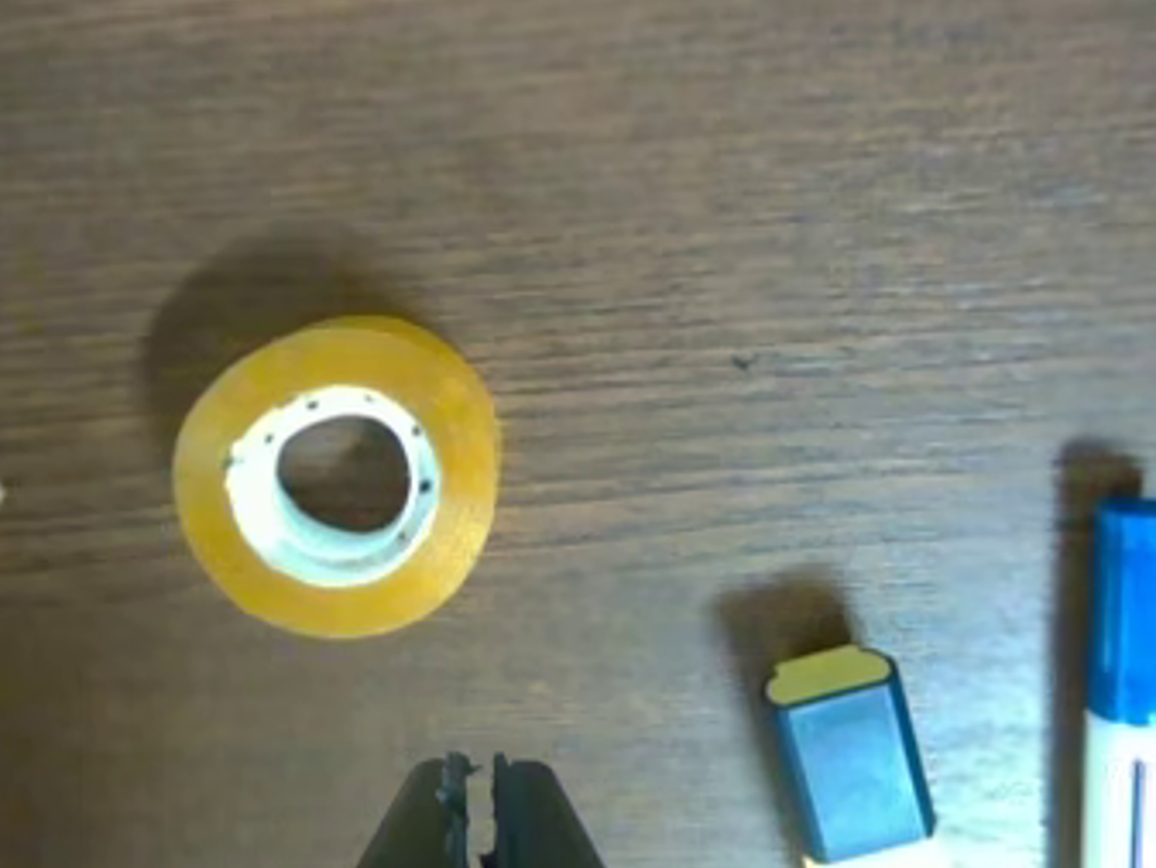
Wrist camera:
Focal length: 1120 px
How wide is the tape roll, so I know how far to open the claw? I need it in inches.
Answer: 2.2
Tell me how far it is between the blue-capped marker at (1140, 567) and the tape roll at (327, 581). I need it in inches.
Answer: 5.5
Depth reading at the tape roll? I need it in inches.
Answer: 7.6
